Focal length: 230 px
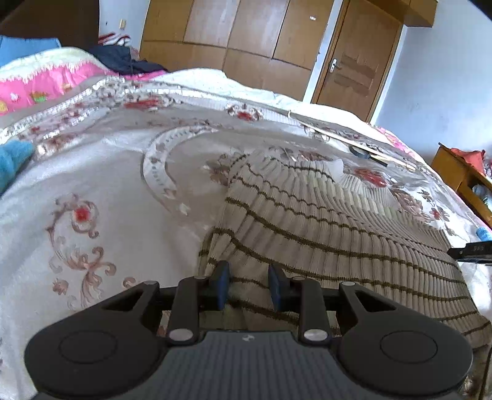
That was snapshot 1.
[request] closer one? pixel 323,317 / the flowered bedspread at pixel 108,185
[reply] Pixel 323,317 is nearer the lens.
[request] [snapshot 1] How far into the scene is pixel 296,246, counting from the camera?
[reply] It's 18.0 cm away.
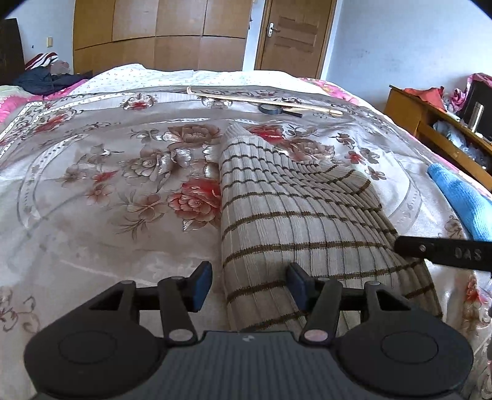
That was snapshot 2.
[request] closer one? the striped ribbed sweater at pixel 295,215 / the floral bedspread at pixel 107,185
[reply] The striped ribbed sweater is closer.
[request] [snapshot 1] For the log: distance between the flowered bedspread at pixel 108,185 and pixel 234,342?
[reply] Roughly 21.2 cm.
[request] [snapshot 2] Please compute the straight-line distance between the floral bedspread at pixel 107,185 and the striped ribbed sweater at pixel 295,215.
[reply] My estimate is 22.6 cm.
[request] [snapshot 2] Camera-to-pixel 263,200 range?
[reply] Depth: 18.7 cm.
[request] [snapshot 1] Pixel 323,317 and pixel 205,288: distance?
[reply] The distance is about 5.1 cm.
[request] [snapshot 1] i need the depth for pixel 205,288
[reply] About 9.5 cm from the camera.
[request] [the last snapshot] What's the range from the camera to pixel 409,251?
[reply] Its depth is about 16.2 cm.
